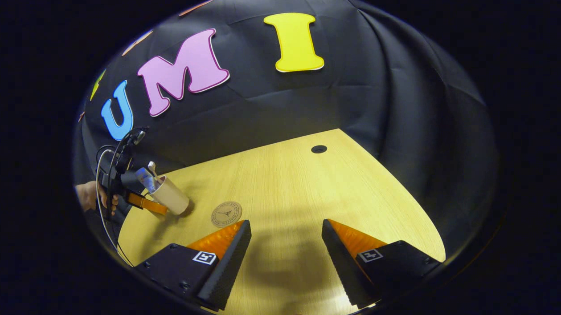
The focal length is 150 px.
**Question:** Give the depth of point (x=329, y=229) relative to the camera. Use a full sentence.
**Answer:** The camera is separated from point (x=329, y=229) by 4.5 in.

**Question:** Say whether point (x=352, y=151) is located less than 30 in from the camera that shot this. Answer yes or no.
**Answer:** yes

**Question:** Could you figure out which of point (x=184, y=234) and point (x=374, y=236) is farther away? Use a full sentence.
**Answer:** Checking point (x=184, y=234) against point (x=374, y=236), the farther from the camera turns out to be point (x=184, y=234).

